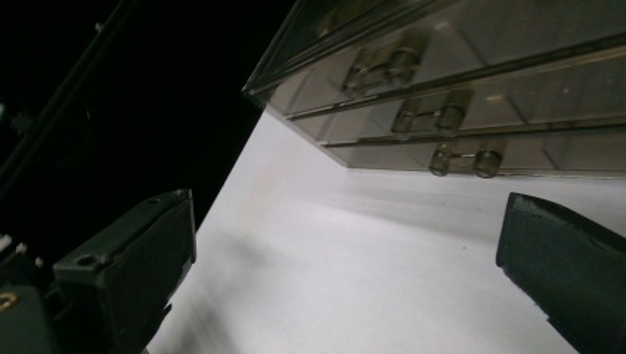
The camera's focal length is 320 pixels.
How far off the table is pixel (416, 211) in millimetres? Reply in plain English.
Its height is 0 millimeters.
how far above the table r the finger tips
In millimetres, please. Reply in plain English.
I'd estimate 84 millimeters.
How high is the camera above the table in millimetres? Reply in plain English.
The camera is at 148 millimeters.
